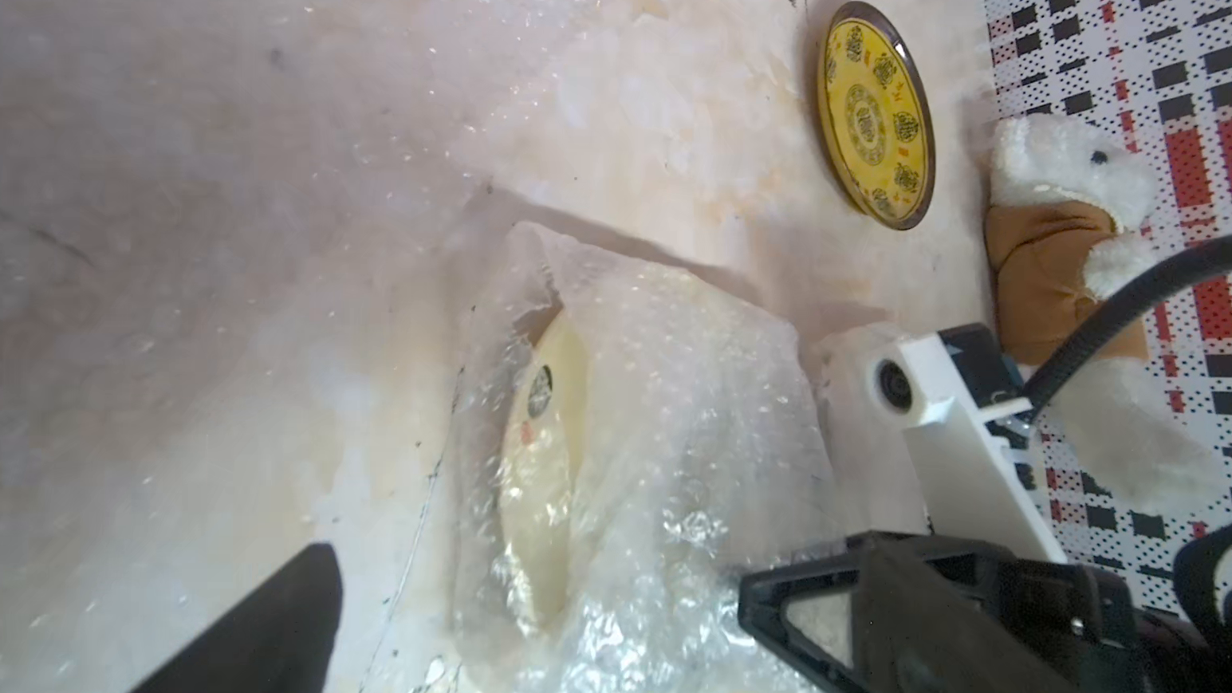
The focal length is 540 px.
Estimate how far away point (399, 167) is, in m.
0.19
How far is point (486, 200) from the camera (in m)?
0.20
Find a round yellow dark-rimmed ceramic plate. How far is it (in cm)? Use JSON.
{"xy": [874, 111], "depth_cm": 39.8}
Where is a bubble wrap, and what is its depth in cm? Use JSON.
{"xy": [704, 486], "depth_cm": 18.9}
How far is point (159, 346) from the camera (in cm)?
14.3
